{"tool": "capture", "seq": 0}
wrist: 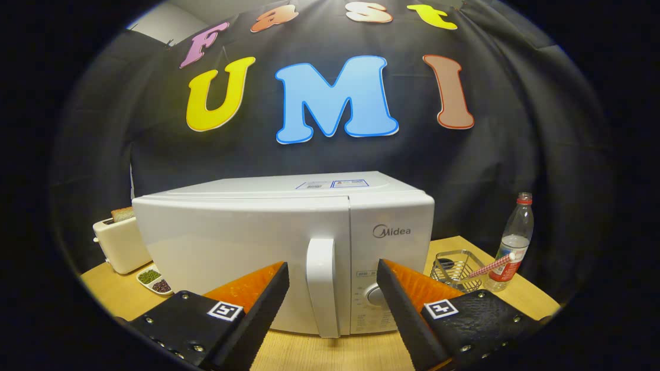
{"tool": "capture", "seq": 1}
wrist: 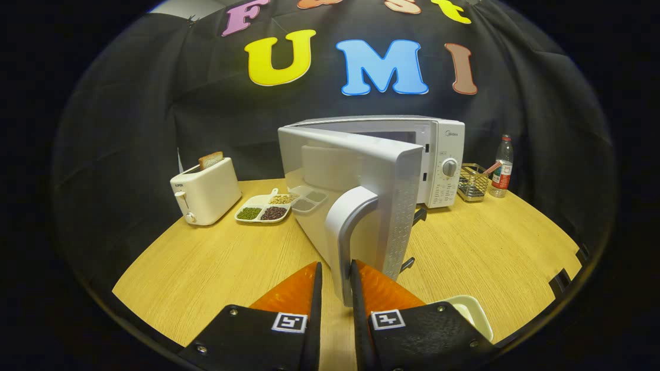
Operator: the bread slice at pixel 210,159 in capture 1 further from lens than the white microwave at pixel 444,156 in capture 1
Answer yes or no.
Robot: yes
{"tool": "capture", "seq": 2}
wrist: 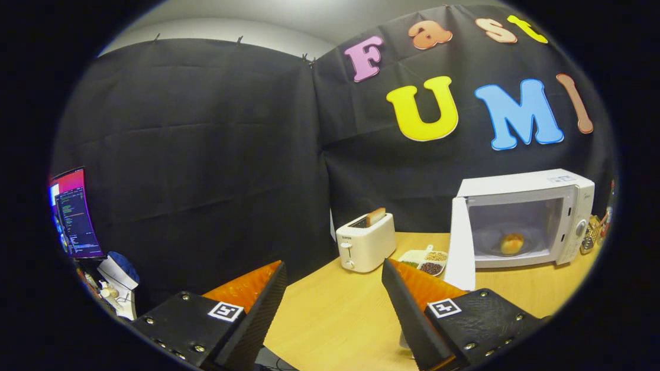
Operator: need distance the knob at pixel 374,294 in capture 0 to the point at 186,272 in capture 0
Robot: 8.9 inches
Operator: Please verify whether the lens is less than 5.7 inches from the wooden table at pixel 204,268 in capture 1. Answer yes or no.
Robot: no
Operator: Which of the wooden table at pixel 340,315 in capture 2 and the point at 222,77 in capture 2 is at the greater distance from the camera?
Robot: the point at 222,77 in capture 2
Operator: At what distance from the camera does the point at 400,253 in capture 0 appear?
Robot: 5.8 inches
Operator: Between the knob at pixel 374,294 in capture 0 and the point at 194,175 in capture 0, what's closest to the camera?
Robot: the knob at pixel 374,294 in capture 0
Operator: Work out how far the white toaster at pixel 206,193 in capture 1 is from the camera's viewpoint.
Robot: 17.3 inches
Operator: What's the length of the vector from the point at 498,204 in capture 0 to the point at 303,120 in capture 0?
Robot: 26.1 inches
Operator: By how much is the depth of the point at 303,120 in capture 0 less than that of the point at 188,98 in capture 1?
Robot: 5.3 inches
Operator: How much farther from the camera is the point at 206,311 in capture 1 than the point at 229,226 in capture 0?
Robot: 2.1 inches
